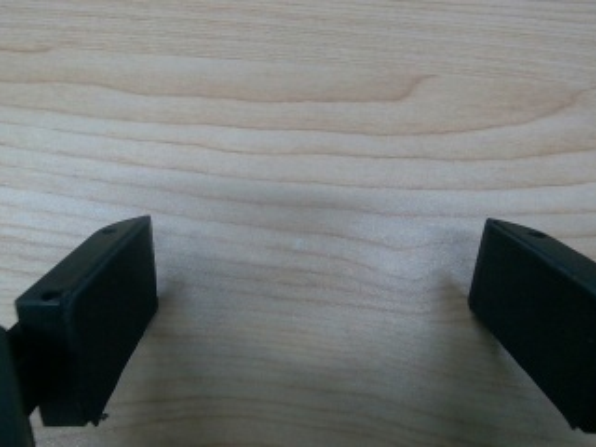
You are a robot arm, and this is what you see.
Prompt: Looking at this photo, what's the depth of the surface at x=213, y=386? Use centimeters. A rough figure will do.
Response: About 12 centimeters

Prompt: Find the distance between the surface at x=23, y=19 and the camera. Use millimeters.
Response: About 168 millimeters

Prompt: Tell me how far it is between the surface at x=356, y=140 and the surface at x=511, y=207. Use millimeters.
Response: About 60 millimeters

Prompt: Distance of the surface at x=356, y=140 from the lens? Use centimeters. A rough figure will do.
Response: About 16 centimeters

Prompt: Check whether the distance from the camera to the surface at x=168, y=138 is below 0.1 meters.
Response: No

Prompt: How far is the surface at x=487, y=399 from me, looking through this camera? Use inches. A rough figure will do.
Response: About 5 inches

